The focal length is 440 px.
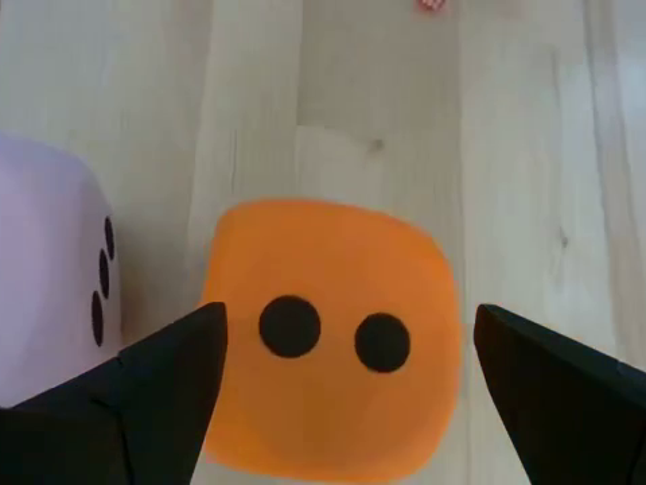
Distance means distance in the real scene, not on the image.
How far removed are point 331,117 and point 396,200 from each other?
0.05m

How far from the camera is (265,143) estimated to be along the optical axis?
0.21 meters

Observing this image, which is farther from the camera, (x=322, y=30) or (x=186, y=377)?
(x=322, y=30)

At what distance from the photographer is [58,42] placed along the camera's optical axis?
0.617ft

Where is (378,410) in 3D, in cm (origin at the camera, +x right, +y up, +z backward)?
(1.6, -4.7, -12.3)

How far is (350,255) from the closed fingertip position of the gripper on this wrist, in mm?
29

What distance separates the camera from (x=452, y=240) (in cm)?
22.7

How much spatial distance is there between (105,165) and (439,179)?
16.2 centimetres

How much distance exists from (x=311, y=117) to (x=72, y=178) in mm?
123

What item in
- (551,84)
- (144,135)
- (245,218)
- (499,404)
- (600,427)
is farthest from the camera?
(551,84)

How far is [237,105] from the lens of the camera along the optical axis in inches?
8.16

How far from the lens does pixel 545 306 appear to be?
0.23 metres

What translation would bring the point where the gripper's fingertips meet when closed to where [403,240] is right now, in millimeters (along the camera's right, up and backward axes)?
(19, 21, -30)

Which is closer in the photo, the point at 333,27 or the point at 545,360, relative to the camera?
the point at 545,360

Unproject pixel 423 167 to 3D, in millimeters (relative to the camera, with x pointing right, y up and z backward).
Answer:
(52, 39, -231)

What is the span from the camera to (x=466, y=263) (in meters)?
0.23

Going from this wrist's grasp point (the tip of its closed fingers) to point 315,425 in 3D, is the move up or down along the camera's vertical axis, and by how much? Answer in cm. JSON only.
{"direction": "down", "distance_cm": 3.0}

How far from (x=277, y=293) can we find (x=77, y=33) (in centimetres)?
16.0

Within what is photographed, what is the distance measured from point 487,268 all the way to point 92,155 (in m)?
0.20

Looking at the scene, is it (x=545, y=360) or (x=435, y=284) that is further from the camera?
(x=435, y=284)

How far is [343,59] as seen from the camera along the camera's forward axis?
0.23m

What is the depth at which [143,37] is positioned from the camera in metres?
0.20

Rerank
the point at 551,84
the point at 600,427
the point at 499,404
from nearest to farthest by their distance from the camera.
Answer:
1. the point at 600,427
2. the point at 499,404
3. the point at 551,84

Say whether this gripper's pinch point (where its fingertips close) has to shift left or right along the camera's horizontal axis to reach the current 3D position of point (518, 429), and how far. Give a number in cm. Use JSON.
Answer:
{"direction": "right", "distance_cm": 3.4}

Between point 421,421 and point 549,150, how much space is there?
19.6cm

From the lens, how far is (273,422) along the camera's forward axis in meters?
0.12

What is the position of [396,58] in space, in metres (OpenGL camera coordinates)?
(0.039, 0.099, -0.238)
